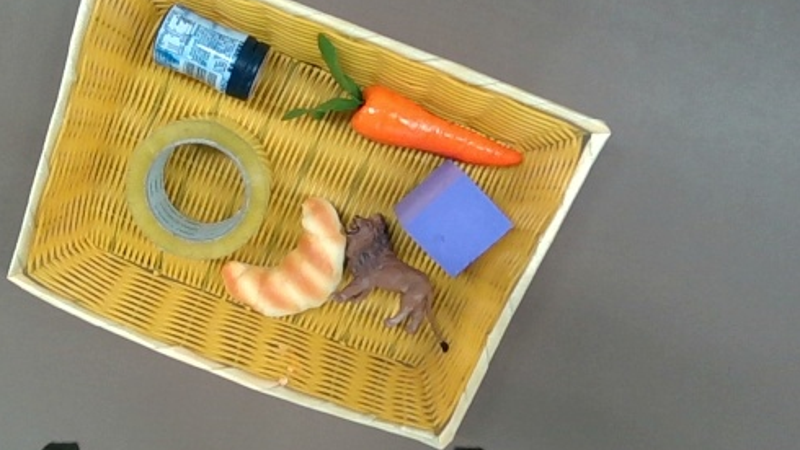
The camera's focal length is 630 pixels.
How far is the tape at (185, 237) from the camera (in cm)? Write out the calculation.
Actual size ≈ 10.9 cm
Opposite edges: (128, 189), (268, 189)
Size in pixels = 268 − 128 = 140 px
Distance = focal length × actual size / size in pixels = 630 × 10.9 / 140 = 49.0 cm
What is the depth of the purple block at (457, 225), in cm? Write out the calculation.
Actual size ≈ 7.2 cm
Opposite edges: (420, 185), (482, 251)
Size in pixels = √((482 − 420)² + (251 − 185)²) = 91 px
Distance = focal length × actual size / size in pixels = 630 × 7.2 / 91 = 49.8 cm
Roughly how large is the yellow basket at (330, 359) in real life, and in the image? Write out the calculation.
Actual size ≈ 37.5 cm
Opposite edges: (55, 111), (523, 291)
Size in pixels = √((523 − 55)² + (291 − 111)²) = 501 px
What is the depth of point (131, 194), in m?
0.49
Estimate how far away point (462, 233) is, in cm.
47.6
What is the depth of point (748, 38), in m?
0.50
